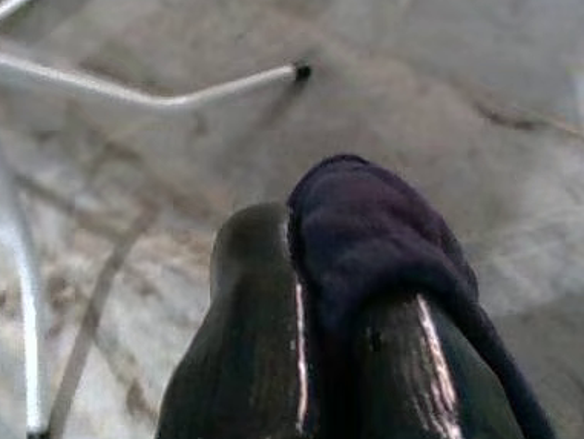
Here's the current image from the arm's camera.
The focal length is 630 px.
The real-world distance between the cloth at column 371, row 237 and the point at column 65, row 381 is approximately 31.0 inches.
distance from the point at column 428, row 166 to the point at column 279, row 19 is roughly 13.3 inches
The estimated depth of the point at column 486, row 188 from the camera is 30.0 inches.
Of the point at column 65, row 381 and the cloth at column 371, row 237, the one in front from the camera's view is the cloth at column 371, row 237.
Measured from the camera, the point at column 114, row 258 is 32.8 inches away.
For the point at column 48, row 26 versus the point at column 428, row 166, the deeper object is the point at column 48, row 26.
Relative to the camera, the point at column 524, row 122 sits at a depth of 31.1 inches.
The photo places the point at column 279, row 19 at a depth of 37.0 inches.
